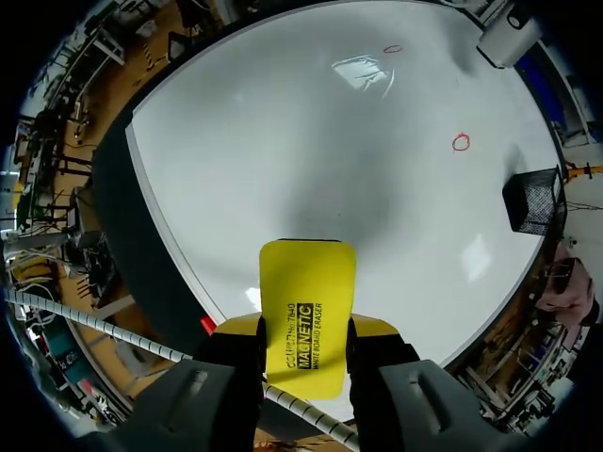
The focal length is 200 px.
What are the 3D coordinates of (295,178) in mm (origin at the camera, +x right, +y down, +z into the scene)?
(-10, -48, 180)

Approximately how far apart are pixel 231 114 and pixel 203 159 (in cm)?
5.8

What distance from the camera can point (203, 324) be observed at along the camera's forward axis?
0.188 m

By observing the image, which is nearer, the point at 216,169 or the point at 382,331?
the point at 382,331

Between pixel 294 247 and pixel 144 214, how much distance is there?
21.8cm

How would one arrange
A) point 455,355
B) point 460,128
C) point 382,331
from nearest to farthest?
point 382,331
point 460,128
point 455,355

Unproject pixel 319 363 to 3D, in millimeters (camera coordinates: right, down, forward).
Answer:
(7, 72, 91)

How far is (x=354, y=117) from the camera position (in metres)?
0.175

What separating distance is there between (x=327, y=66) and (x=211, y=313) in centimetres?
31.0

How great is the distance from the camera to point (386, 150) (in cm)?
17.6

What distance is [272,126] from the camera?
0.580ft

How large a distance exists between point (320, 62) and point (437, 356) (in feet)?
1.343

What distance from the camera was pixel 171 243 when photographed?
186mm

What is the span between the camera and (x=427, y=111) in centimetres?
17.1

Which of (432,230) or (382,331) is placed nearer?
(382,331)

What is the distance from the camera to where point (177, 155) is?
7.09 inches

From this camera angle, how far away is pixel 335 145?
17.7cm

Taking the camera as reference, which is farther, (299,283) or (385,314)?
(385,314)

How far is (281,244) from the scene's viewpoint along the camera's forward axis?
0.093 metres

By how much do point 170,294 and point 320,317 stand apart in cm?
20.2

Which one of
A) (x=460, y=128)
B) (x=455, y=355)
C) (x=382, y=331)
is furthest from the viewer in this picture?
(x=455, y=355)

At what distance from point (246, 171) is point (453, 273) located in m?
0.255

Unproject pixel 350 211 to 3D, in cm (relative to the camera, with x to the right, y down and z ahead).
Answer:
(4.0, -1.8, 18.1)
